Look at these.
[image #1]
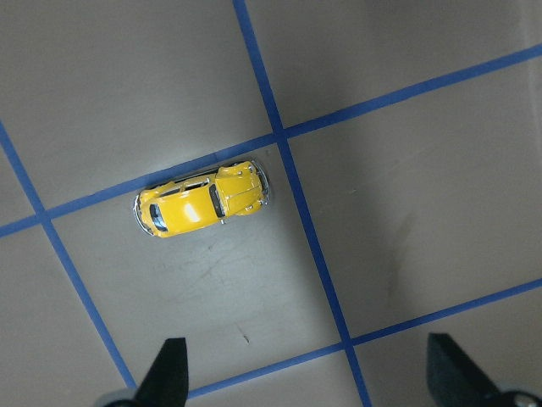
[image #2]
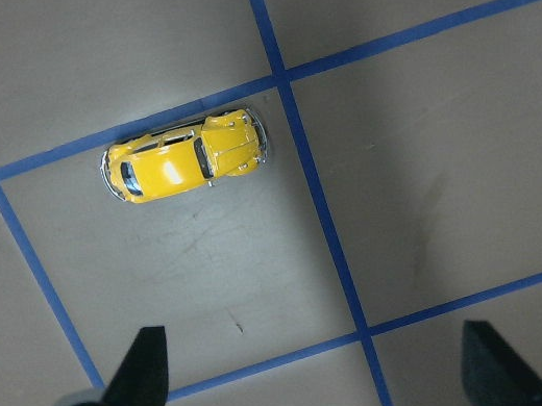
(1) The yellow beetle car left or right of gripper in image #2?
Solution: Left
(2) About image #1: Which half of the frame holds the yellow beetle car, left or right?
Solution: Left
